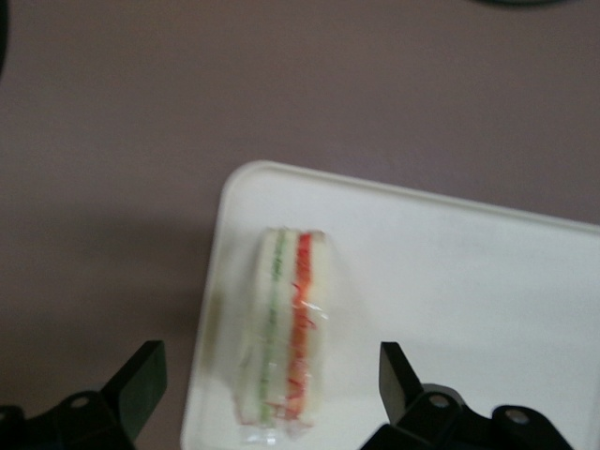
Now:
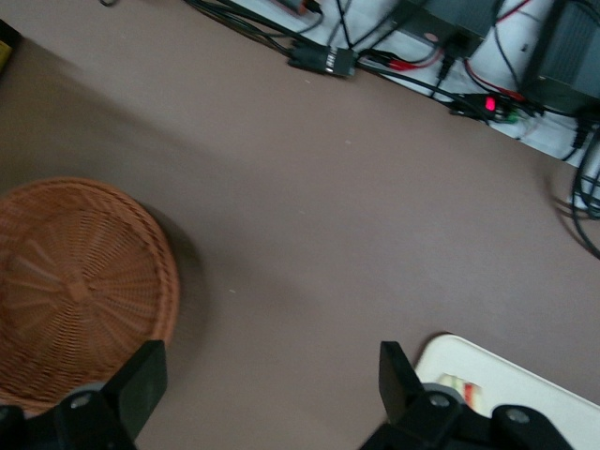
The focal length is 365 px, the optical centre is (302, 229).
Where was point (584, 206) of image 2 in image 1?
out of view
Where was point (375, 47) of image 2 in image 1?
out of view
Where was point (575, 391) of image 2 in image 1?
[460, 199]
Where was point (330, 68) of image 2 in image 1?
out of view
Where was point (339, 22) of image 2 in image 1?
out of view
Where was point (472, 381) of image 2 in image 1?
[314, 226]
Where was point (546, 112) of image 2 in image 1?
out of view
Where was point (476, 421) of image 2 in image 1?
on the gripper
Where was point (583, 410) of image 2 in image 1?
[475, 221]
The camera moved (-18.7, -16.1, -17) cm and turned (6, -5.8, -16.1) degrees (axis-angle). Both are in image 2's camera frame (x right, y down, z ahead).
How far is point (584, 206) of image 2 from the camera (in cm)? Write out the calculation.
Match in image 1: out of view, so can't triangulate
Depth by eye ≈ 48.1 cm
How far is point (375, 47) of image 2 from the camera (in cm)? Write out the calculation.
Match in image 1: out of view, so can't triangulate
Depth by eye ≈ 49.9 cm
